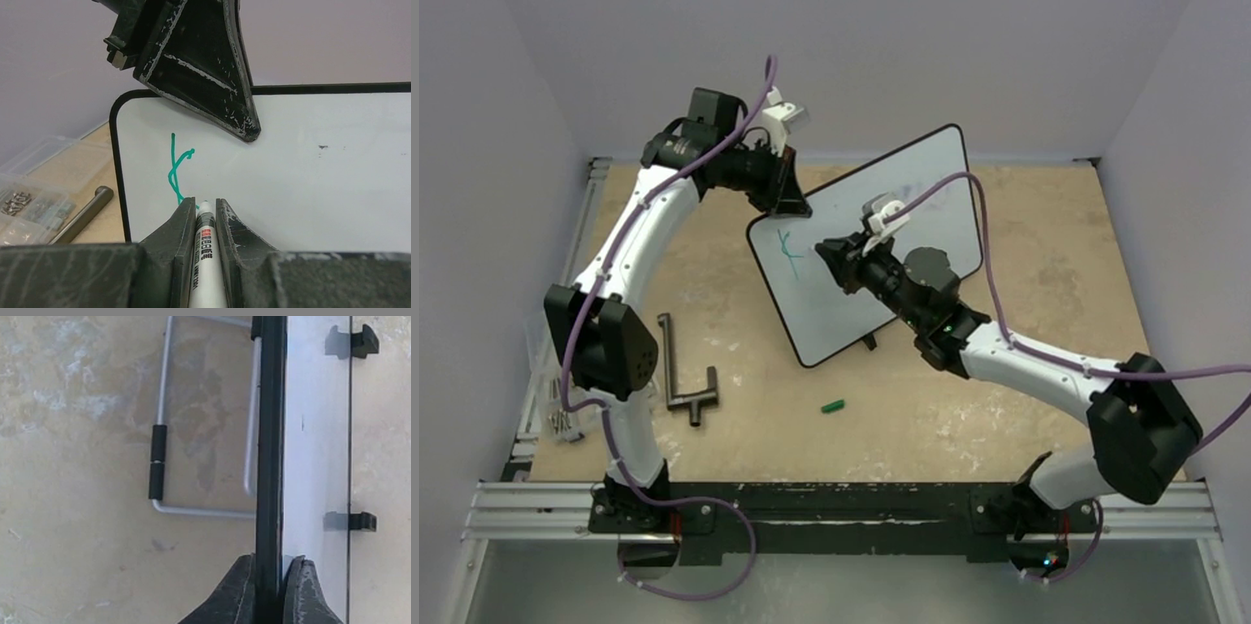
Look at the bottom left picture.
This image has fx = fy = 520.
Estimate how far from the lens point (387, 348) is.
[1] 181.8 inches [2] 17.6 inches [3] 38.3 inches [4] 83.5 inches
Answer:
2
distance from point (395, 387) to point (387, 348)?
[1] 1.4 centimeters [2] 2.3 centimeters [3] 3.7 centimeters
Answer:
3
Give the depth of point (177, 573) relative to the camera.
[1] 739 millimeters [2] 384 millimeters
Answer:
2
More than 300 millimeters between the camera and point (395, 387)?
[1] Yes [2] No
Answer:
1
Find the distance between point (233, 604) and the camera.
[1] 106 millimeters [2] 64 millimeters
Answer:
1
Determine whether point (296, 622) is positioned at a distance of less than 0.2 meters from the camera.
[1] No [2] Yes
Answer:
2
